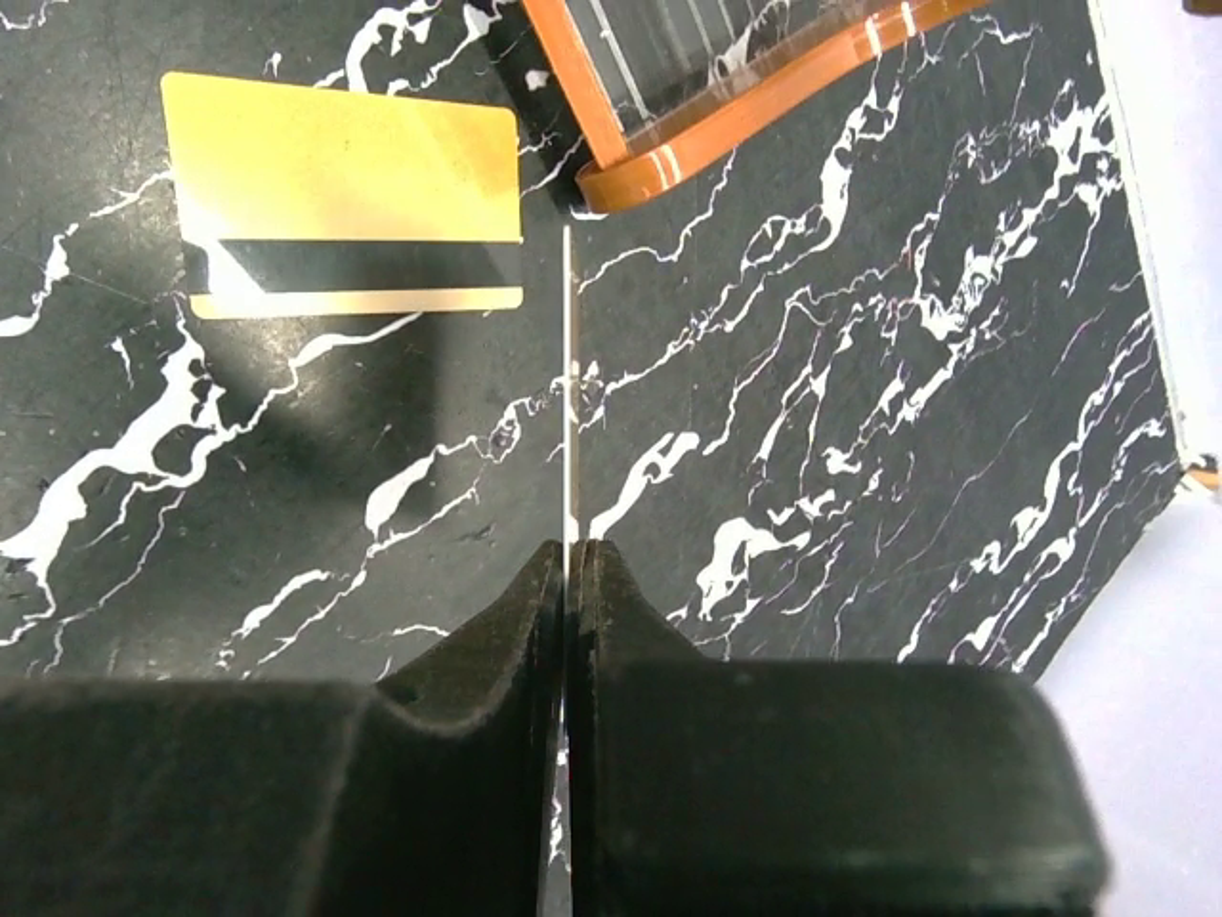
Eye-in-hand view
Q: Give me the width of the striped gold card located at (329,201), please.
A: 5.3 centimeters
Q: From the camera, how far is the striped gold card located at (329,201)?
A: 18.6 centimeters
